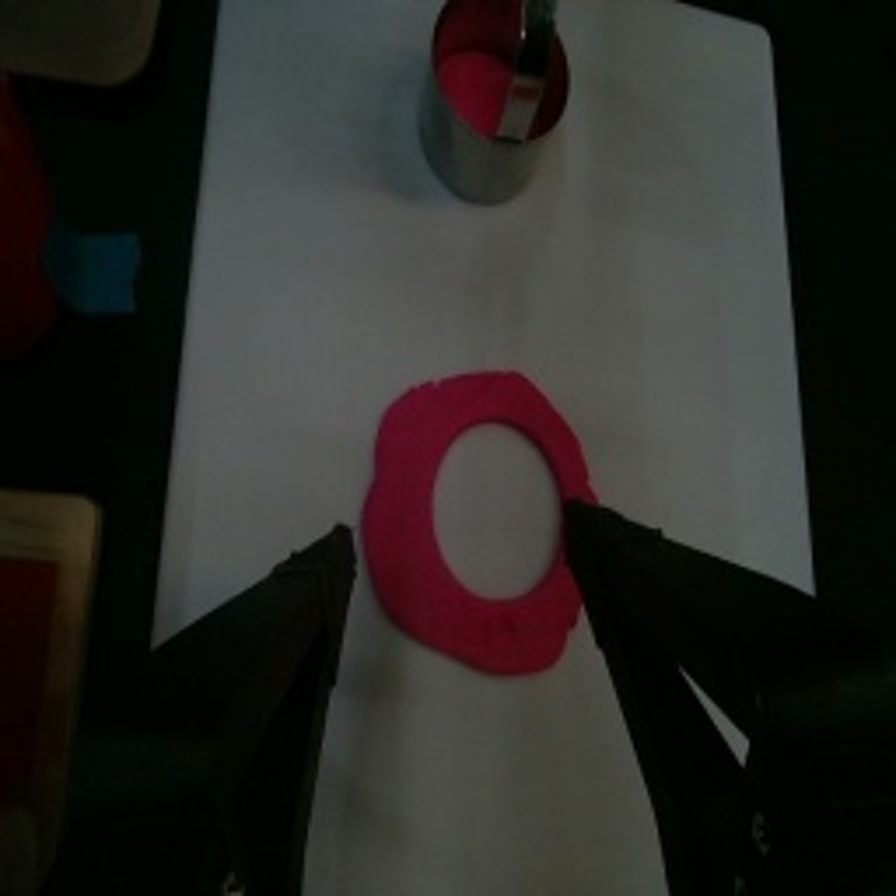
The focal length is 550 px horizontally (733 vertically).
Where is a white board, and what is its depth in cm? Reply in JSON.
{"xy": [351, 211], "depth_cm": 25.2}
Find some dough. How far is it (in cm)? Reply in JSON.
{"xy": [477, 624], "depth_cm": 23.1}
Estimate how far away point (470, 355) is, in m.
0.253
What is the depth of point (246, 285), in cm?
23.6
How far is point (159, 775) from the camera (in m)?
0.069
